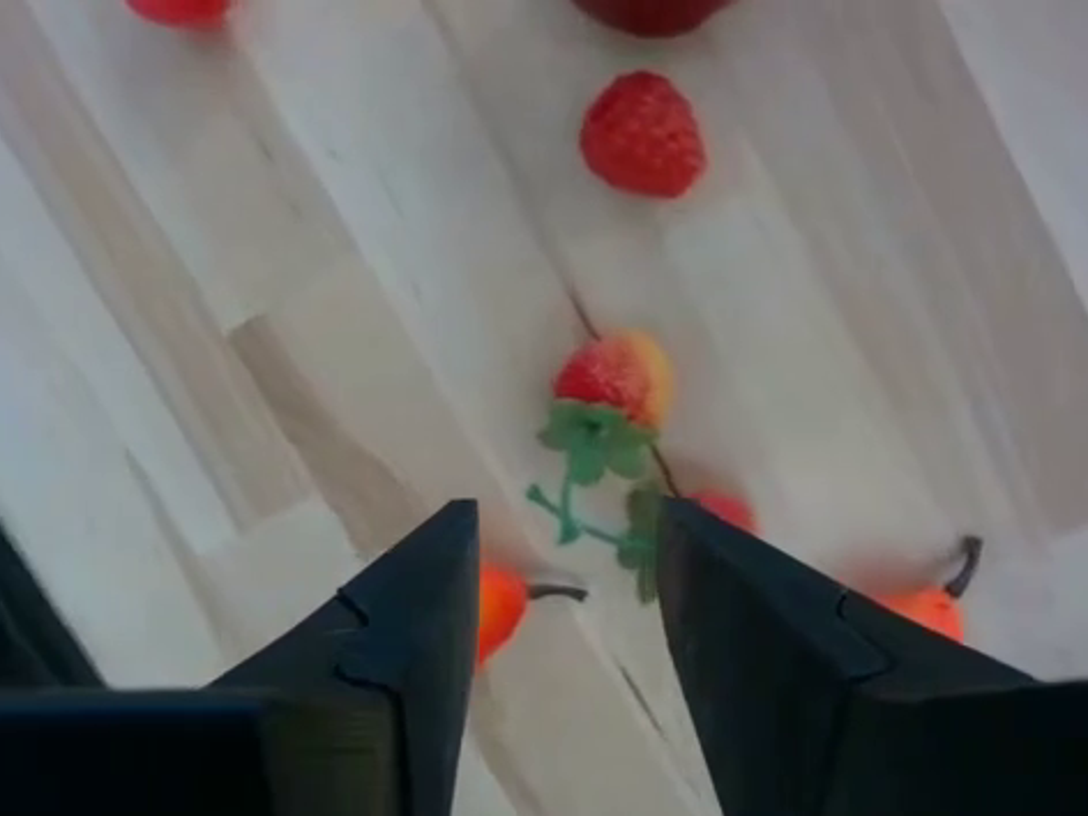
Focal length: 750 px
Before I do anything, I need to know how wide the red strawberry seen at column 641, row 146 is. Report lengths in centimeters.
2.6

